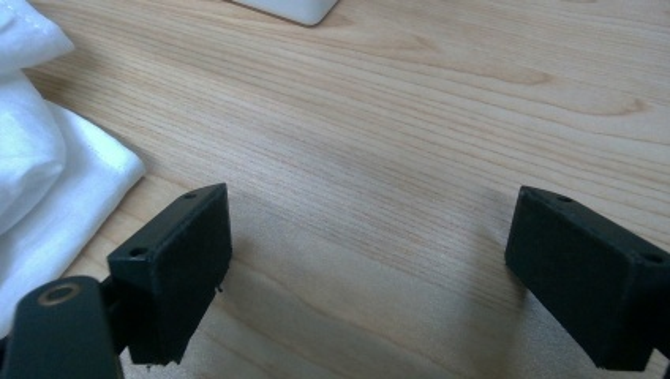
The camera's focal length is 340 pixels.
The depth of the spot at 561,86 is 0.13m.
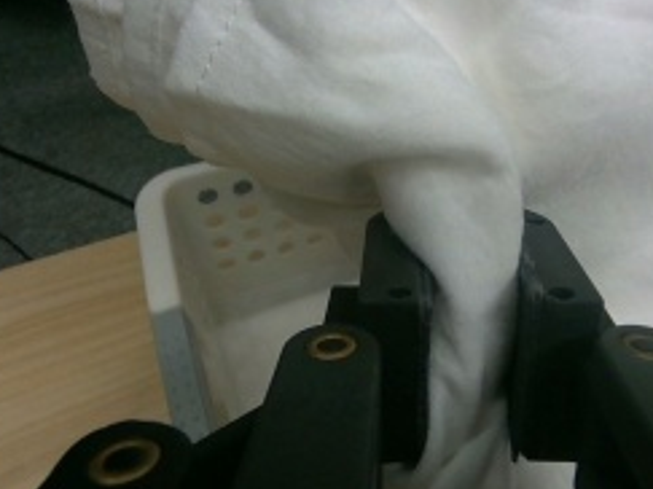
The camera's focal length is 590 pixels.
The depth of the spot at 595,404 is 0.07m.
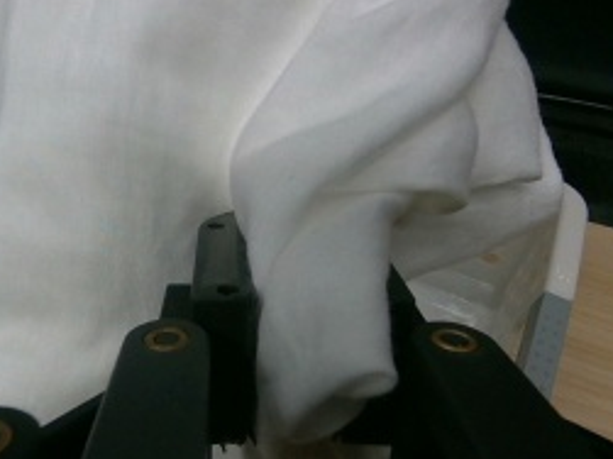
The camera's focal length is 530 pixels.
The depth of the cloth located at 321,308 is 0.08m.
